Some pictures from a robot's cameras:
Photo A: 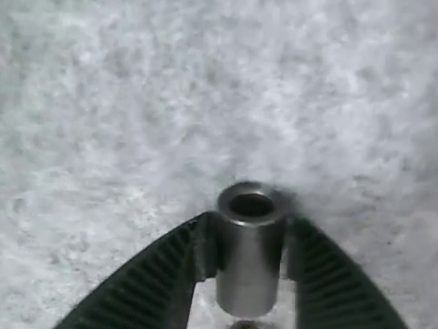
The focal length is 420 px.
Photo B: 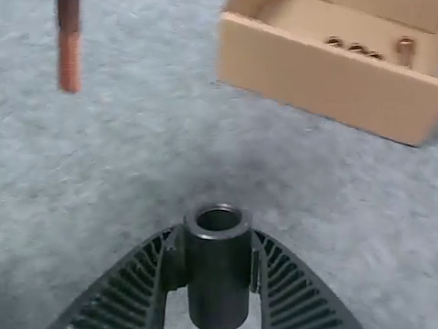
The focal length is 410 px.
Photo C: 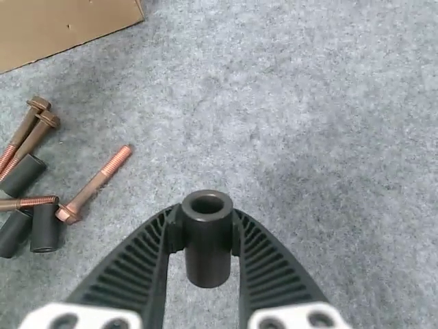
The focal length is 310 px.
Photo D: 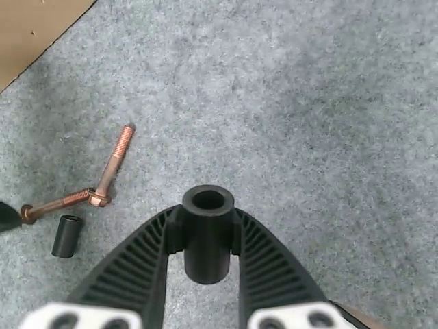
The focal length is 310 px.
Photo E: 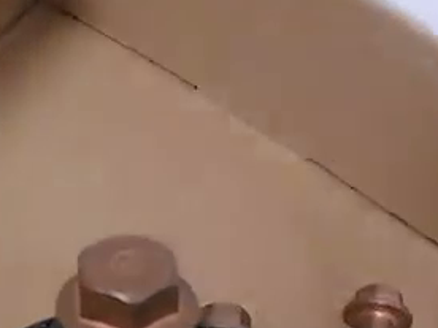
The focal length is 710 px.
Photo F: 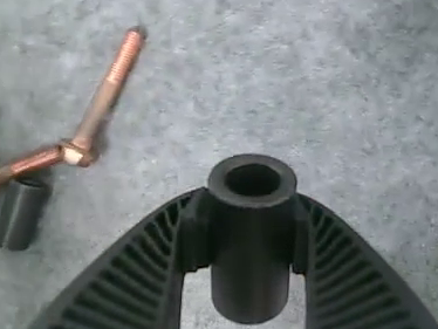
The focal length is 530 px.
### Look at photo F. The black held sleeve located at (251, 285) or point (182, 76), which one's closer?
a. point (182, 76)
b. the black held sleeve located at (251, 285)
b

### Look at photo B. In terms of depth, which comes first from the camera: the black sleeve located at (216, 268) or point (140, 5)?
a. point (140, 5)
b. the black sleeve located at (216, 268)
b

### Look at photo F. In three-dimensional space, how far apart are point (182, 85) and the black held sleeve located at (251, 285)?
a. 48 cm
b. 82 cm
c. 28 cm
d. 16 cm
d

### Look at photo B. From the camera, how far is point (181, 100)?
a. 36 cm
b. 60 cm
a

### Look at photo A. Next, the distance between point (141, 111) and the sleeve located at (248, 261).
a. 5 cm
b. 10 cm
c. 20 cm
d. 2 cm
a

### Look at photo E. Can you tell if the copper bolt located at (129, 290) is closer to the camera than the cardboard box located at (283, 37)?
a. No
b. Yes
b

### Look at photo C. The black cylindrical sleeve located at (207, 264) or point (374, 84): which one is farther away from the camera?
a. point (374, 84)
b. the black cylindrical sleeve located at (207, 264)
a

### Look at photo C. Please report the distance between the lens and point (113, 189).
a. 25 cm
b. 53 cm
a

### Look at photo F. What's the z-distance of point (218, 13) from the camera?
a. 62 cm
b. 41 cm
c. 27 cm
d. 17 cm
c

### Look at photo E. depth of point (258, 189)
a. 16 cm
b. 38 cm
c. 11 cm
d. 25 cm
d

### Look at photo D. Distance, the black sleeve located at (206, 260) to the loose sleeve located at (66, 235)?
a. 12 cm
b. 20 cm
b

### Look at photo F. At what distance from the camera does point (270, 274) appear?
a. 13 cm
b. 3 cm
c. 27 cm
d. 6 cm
a

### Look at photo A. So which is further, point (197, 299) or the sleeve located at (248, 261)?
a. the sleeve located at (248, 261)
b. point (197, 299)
b

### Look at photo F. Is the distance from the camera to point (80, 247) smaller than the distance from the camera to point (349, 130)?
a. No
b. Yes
a

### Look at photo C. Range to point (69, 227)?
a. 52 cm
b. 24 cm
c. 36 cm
b

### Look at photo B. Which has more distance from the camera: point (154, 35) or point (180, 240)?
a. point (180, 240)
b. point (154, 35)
b

